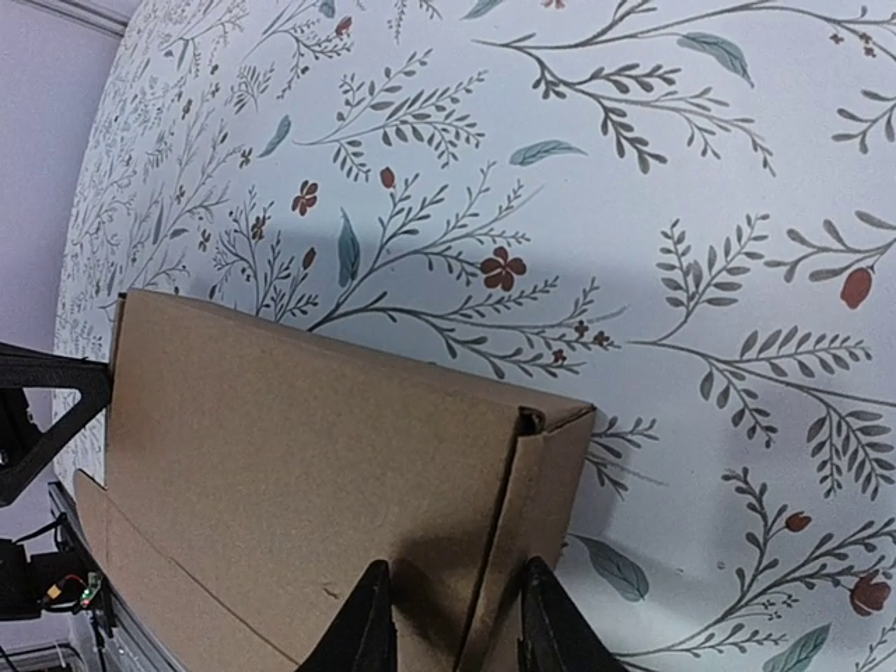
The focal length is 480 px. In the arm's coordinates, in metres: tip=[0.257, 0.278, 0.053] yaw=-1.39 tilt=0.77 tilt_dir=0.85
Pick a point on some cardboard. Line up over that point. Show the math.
Cardboard: pixel (282, 458)
Where the gripper would land: (455, 578)
Offset right in the image ~ -0.045 m
Offset up in the image ~ 0.025 m
Image right, in the arm's axes = (cos(yaw), sin(yaw)) = (cos(-1.39), sin(-1.39)) = (0.180, -0.984)
Image up, in the arm's axes = (-sin(yaw), cos(yaw)) = (0.984, 0.180)
Move = offset right * image right + offset up * image up = -0.045 * (0.180, -0.984) + 0.025 * (0.984, 0.180) = (0.017, 0.049) m
Goal = tip + move = (0.257, 0.278) + (0.017, 0.049) = (0.274, 0.327) m
Length of the move = sqrt(0.017**2 + 0.049**2) = 0.052 m
Lined up before the move (within 0.02 m)? 0.052 >= 0.02, so no
